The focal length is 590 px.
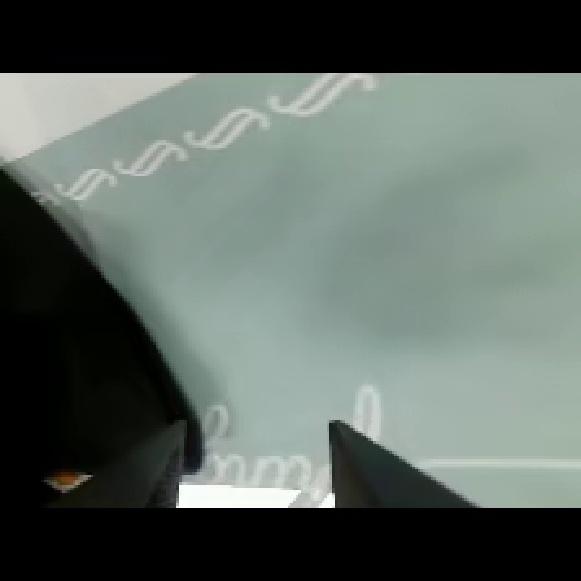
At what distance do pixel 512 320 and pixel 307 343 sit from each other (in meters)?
0.069

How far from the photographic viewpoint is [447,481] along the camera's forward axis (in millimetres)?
201

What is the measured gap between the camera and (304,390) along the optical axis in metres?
0.219

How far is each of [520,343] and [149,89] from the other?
15.0 cm

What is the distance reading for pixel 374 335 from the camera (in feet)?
0.647

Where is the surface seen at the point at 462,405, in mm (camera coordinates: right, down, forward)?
(67, 26, 189)

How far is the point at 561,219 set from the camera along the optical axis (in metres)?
0.158

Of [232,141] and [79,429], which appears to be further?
[79,429]

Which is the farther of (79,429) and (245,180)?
(79,429)

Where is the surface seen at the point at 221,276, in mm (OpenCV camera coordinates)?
(-11, -17, 222)

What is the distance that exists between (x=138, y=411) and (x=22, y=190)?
0.110m

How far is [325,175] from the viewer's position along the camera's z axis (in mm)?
187

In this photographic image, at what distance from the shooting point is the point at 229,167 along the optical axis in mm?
205

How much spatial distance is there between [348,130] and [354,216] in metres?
0.026

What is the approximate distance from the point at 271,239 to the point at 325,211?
2.3 centimetres

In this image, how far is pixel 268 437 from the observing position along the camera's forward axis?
0.237 metres

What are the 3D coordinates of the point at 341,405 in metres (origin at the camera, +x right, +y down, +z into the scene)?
(0.032, 0.030, 0.213)

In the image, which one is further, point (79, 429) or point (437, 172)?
point (79, 429)

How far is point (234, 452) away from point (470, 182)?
0.143 m

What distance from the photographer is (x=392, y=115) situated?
0.171m

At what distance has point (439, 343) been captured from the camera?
18.6cm
